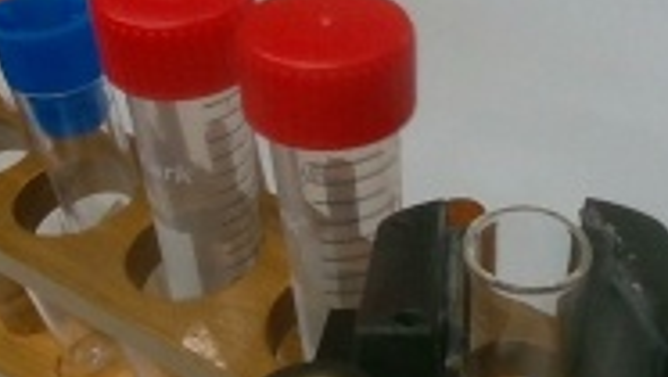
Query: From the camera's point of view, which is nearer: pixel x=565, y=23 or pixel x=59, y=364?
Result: pixel x=59, y=364
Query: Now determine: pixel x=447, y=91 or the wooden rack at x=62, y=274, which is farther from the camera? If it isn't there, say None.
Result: pixel x=447, y=91
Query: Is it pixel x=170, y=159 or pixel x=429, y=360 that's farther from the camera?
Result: pixel x=170, y=159
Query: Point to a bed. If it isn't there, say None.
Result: None
